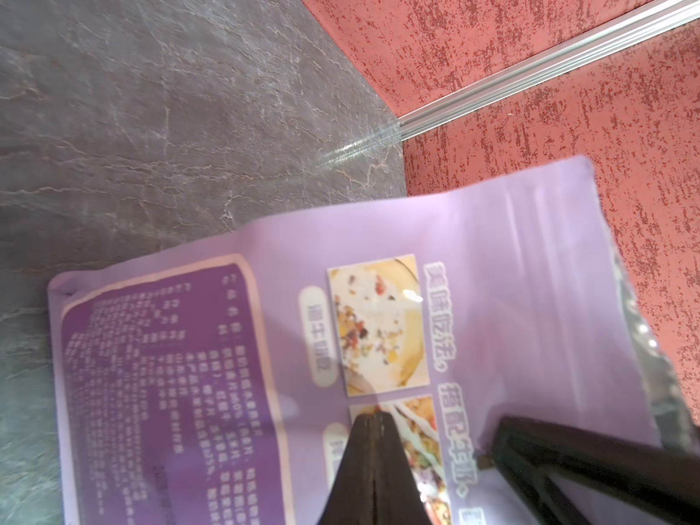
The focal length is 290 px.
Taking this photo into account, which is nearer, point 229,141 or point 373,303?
point 373,303

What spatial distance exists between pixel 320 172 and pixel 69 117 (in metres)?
0.21

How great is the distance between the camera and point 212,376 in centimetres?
10.0

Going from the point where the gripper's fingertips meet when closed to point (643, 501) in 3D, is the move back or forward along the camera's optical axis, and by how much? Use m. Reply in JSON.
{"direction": "back", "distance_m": 0.030}

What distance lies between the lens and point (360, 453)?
7.6 cm

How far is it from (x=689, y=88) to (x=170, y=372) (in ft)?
2.22

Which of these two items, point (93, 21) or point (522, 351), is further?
point (93, 21)

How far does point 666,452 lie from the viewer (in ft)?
0.22

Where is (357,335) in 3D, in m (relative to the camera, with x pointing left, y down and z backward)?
(-0.003, 0.022, -0.096)

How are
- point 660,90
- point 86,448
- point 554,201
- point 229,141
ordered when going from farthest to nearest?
point 660,90 → point 229,141 → point 86,448 → point 554,201

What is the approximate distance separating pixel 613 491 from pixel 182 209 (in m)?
0.24

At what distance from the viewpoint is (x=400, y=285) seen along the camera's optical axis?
0.10 meters

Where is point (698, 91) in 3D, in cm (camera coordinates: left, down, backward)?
(-50.0, -23.0, -38.2)

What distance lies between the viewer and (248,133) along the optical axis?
267 millimetres

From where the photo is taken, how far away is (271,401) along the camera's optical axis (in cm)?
9.7

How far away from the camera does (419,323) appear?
0.10 m

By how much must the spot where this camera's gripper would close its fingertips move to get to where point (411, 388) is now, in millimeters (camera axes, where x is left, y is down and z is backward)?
(-12, -11, 0)

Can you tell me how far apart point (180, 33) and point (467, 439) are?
0.30m

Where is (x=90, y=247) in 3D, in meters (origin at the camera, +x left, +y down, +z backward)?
(0.136, -0.008, -0.168)

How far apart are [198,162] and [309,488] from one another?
0.21 m

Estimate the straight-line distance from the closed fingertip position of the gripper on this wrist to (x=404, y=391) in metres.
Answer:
0.01

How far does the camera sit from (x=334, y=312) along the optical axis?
0.10m

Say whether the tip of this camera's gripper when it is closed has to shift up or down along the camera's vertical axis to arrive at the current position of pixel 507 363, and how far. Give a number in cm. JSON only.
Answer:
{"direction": "up", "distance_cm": 2.0}

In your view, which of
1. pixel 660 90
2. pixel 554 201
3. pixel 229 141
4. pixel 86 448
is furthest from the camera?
pixel 660 90

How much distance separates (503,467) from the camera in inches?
3.44

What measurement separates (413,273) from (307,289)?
35 millimetres

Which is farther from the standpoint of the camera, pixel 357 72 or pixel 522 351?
pixel 357 72
